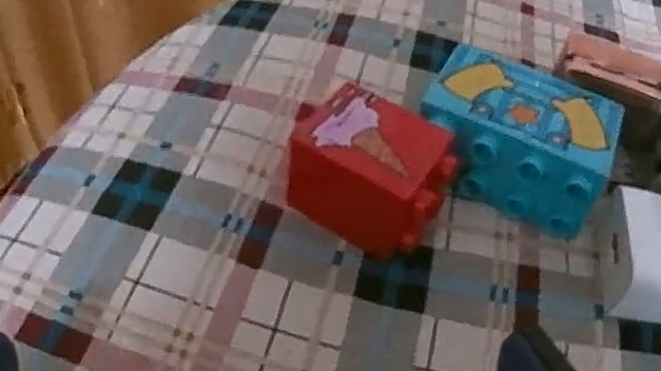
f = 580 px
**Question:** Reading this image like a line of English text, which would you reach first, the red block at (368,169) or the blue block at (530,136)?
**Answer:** the red block

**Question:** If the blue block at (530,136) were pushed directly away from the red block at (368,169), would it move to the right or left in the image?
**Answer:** right

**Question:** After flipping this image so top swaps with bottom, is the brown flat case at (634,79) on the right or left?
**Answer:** right

